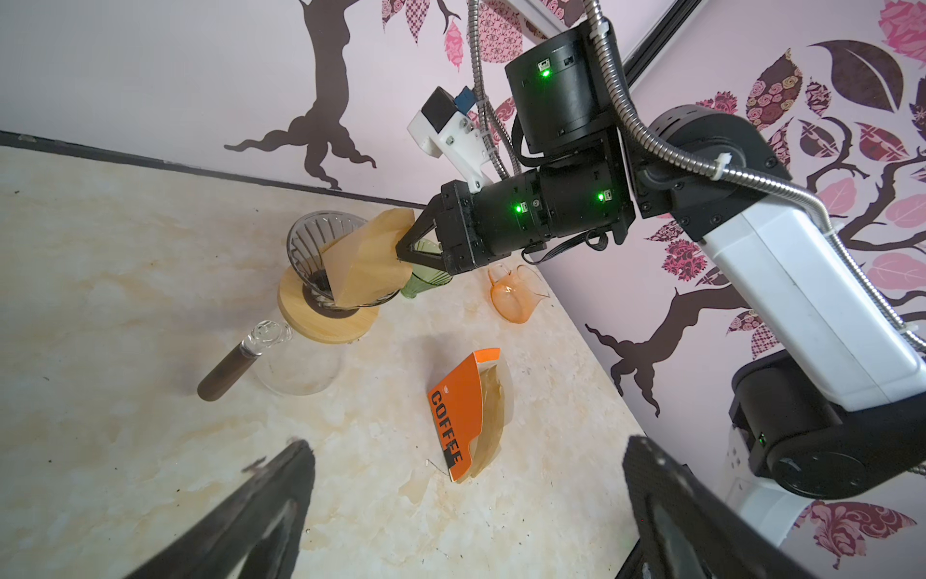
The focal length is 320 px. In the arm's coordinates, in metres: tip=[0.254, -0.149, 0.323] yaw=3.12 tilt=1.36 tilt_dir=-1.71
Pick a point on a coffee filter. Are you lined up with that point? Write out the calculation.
Coffee filter: at (365, 261)
Going straight down, the gripper lands: below the picture
Error right in the picture ≈ -0.036 m
Error up in the picture ≈ 0.206 m
Picture right, in the arm's axes = (cos(yaw), sin(yaw)) = (cos(3.12), sin(3.12)) = (-1.000, 0.022)
Picture up, in the arm's axes = (-sin(yaw), cos(yaw)) = (-0.022, -1.000)
Move = error right * picture right + error up * picture up = -0.036 * (-1.000, 0.022) + 0.206 * (-0.022, -1.000) = (0.031, -0.207) m
Target = tip + move = (0.254, -0.149) + (0.031, -0.207) = (0.285, -0.356) m
Distance to move = sqrt(0.031^2 + (-0.207)^2) = 0.209 m
Lined up (within 0.02 m)? 0.209 >= 0.02, so no
